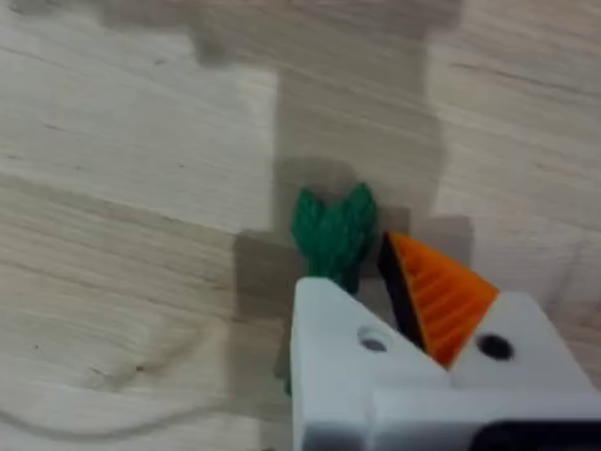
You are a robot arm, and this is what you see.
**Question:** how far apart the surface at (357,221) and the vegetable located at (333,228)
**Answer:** 1.1 cm

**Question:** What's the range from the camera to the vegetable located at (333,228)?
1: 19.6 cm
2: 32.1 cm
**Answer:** 1

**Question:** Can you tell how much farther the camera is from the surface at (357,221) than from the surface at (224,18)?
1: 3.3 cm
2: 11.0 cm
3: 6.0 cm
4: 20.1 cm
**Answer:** 1

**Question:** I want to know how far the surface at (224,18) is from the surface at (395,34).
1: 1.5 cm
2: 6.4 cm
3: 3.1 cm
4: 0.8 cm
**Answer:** 2

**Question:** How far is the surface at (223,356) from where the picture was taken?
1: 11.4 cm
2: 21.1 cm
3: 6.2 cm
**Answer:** 2

